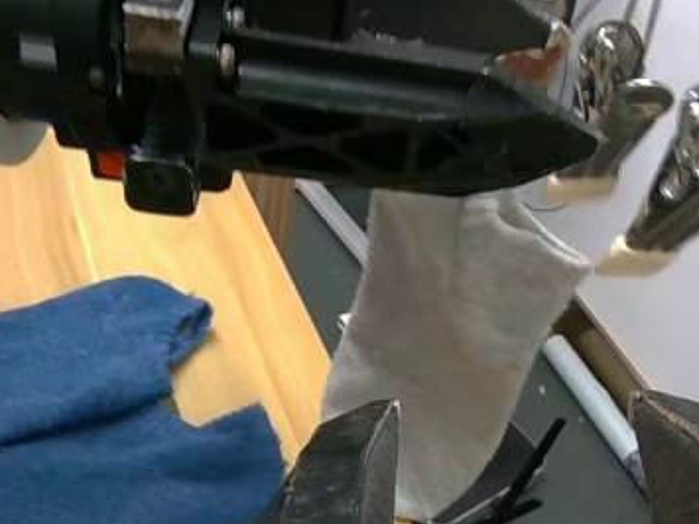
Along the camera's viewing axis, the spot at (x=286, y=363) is 398 mm out.
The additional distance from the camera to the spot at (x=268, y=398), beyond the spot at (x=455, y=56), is 236 mm.
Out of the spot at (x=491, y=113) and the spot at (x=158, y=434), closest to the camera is the spot at (x=491, y=113).
